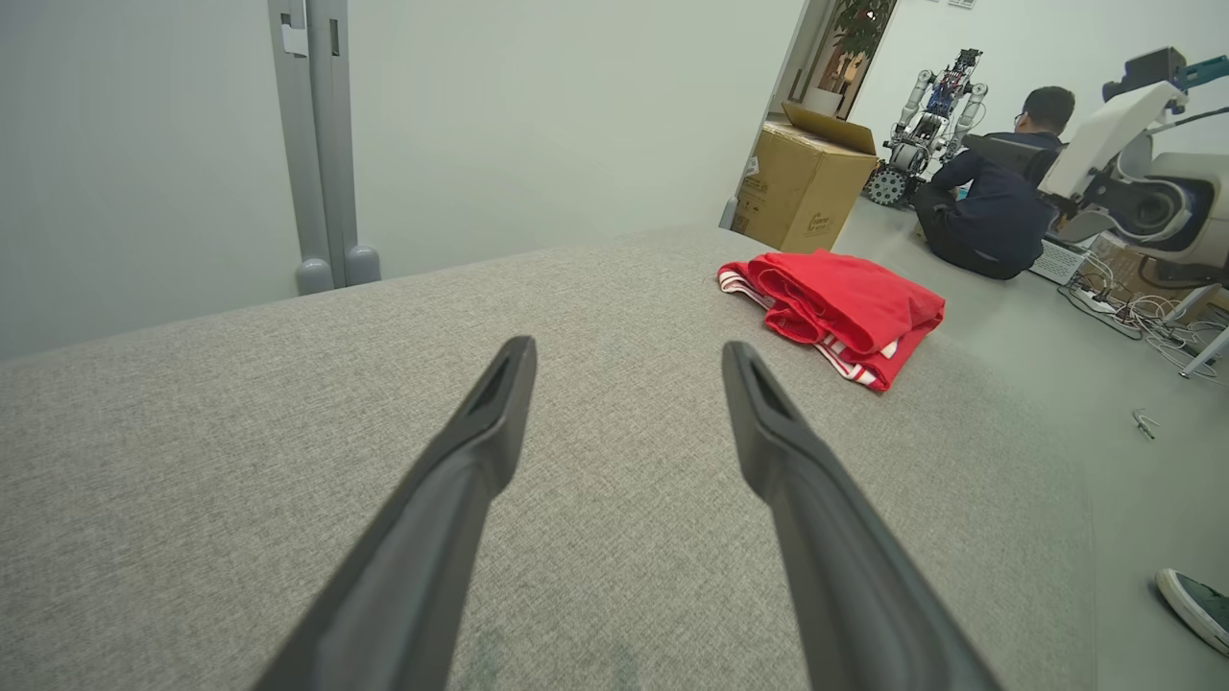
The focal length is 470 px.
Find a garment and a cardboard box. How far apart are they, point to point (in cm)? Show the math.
Garment: at (1000, 219), depth ~ 160.7 cm
Cardboard box: at (812, 161), depth ~ 101.7 cm
Offset in the image plane ~ 92.9 cm
Depth offset = 160.7 - 101.7 = 59.0 cm
Total distance = sqrt(offset in the image plane**2 + depth offset**2) = sqrt(92.9**2 + 59.0**2) = 110.1 cm
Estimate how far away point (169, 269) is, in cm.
42.2
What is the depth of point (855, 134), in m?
1.129
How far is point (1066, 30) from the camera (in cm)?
194.1
